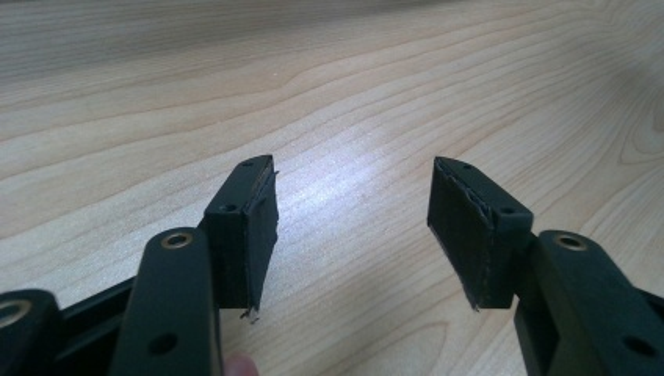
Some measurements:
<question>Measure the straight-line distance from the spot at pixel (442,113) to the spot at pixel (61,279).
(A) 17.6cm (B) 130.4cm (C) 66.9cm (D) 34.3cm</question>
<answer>A</answer>
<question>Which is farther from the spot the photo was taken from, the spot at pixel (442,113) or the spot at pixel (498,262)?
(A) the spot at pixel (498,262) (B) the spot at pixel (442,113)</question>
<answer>B</answer>
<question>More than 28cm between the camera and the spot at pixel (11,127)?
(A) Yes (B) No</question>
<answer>B</answer>
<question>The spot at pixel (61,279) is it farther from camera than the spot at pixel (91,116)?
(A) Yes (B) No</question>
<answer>B</answer>
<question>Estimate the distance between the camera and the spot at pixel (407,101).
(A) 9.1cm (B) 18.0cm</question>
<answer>B</answer>
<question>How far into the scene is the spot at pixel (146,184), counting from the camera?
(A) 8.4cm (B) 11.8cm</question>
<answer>B</answer>
